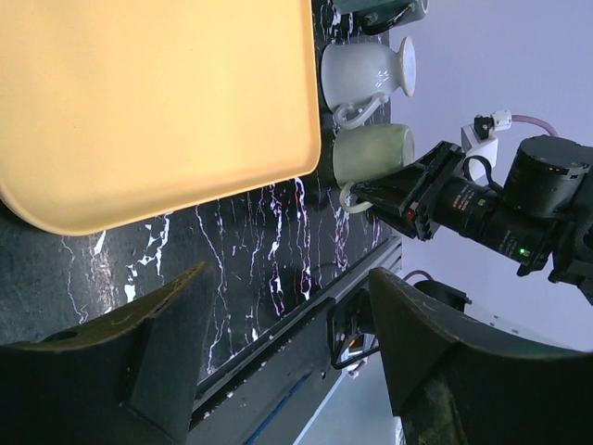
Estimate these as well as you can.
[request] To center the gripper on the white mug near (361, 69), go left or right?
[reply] Right, as far as I can tell.
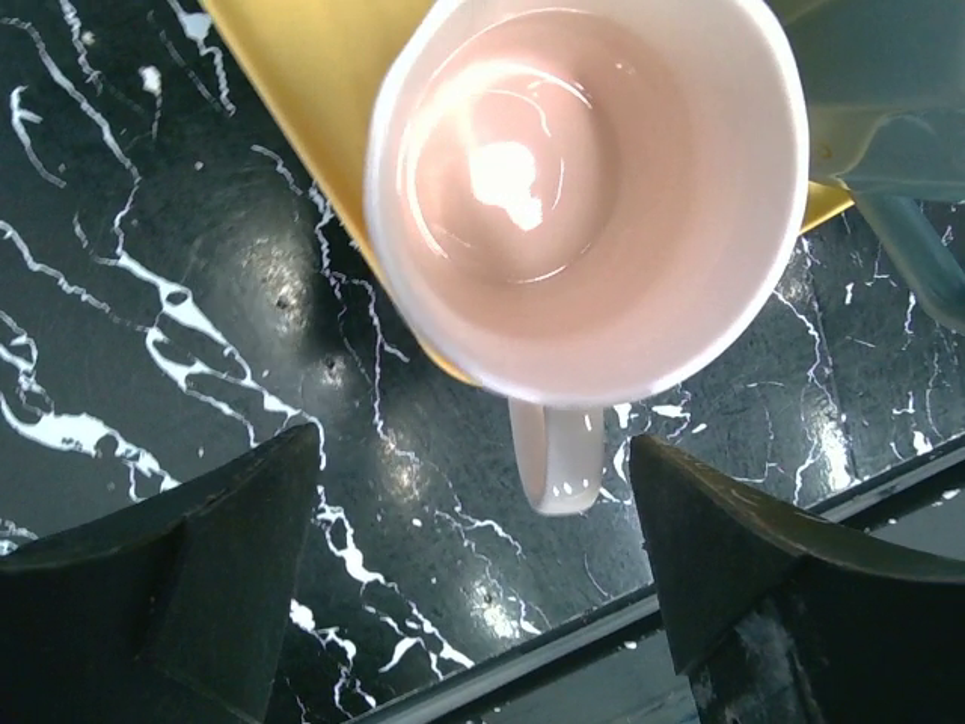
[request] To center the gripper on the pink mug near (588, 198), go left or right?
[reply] Right, as far as I can tell.
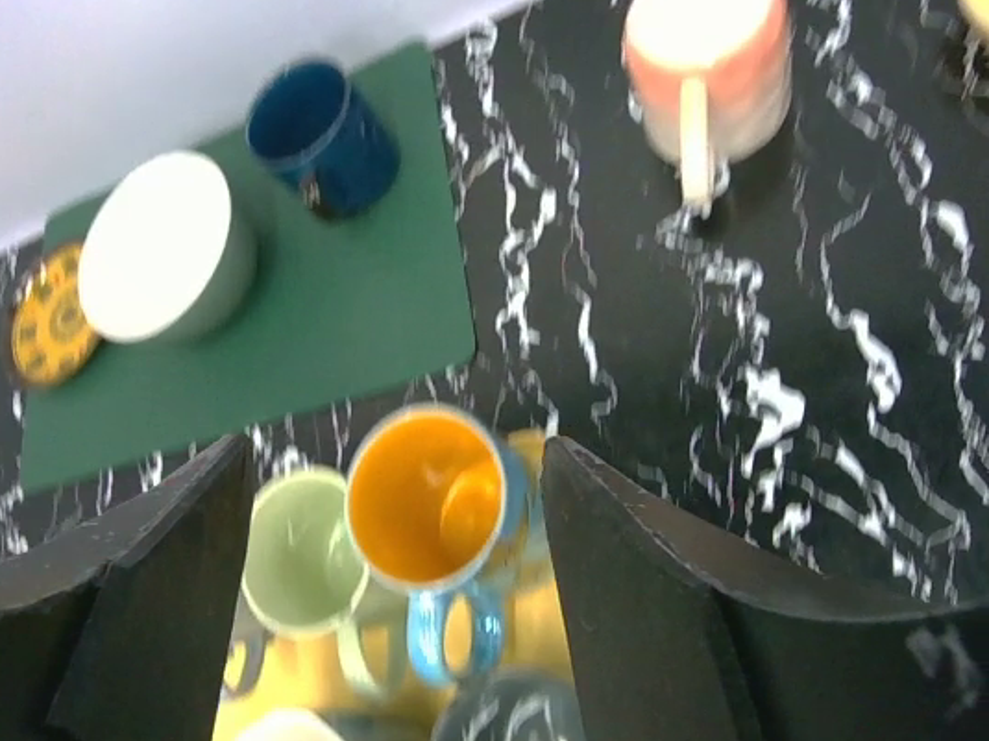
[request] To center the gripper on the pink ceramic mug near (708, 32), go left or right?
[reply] Right, as far as I can tell.
